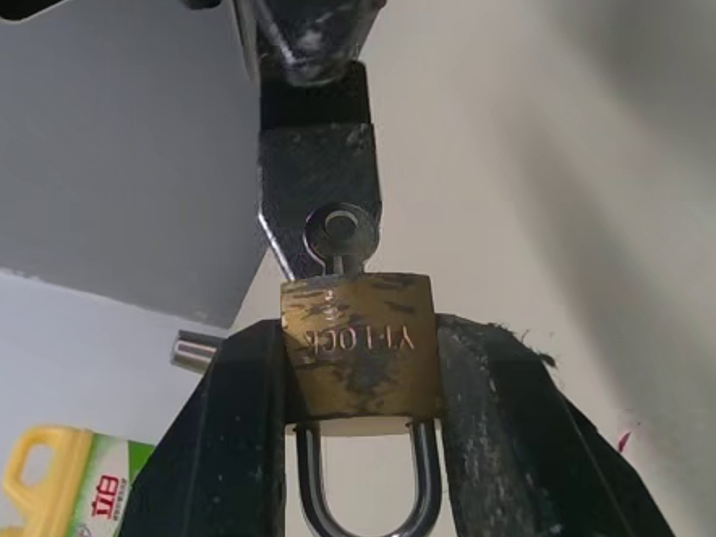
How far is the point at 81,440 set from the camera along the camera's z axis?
59.6 cm

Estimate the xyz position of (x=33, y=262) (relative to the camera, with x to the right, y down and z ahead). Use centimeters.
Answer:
(-41.4, -0.9, 78.3)

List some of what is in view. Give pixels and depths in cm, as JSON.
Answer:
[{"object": "small silver key", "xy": [336, 234], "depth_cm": 11.3}, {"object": "brass padlock", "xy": [360, 347], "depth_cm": 9.3}]

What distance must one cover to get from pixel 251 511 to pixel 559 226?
0.185 metres

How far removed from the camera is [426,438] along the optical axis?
0.095 m

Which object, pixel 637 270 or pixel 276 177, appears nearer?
pixel 276 177

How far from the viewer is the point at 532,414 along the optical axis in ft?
0.230

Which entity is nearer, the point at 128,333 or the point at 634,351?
the point at 634,351

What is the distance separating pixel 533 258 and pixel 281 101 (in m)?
0.139

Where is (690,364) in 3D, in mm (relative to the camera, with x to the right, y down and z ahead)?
(76, 22, 152)

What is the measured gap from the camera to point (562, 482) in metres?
0.064

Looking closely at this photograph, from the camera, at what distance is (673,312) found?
16.1cm

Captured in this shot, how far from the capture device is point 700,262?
0.516 ft

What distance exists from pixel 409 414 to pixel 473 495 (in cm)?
1.6

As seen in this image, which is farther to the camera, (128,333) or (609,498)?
(128,333)

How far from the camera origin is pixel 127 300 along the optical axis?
0.833m

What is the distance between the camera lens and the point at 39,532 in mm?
536

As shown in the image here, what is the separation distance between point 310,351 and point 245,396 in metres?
0.022
